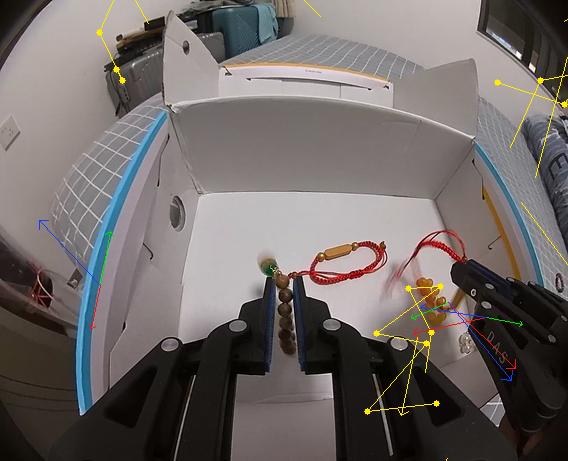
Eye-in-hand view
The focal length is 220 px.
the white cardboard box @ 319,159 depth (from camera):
21.2 cm
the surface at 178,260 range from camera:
18.8 cm
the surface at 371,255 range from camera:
21.4 cm
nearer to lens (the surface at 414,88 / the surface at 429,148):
The surface at 429,148
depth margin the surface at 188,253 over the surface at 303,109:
4.7 cm
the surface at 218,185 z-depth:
23.9 cm
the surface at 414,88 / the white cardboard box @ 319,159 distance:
27.1 cm
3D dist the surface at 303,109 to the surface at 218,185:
12.8 cm
